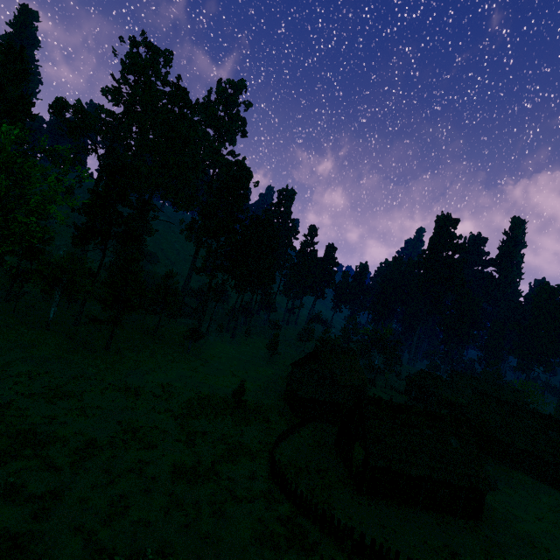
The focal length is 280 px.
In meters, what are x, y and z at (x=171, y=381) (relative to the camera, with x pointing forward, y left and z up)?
(36.31, 14.01, -13.22)

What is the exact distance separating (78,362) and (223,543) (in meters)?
28.5

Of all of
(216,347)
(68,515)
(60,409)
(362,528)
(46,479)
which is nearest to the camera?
(68,515)

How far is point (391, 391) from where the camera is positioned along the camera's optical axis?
6297cm

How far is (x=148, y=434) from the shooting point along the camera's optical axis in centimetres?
2477

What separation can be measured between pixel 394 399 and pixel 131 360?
48999 millimetres

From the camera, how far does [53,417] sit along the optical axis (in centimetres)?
2309

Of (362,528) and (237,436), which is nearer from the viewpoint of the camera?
(362,528)

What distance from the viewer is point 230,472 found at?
866 inches

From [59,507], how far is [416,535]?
84.1 ft

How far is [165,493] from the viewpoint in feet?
60.6

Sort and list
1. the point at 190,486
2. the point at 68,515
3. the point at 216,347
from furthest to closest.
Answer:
the point at 216,347
the point at 190,486
the point at 68,515

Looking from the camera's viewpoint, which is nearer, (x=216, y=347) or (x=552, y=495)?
(x=552, y=495)

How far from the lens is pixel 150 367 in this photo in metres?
39.1

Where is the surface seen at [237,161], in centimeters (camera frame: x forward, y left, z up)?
(5256, 797, 2226)

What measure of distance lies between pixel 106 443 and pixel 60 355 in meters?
17.2

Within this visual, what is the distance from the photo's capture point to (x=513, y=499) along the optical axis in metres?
32.2

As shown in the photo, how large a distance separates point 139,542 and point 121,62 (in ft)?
235

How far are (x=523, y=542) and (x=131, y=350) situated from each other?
47.7 metres

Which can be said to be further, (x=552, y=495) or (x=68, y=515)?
(x=552, y=495)

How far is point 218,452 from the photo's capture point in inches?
967

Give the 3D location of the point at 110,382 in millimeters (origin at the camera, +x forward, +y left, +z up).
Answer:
(32094, 19407, -11784)

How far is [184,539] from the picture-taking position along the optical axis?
1560 centimetres
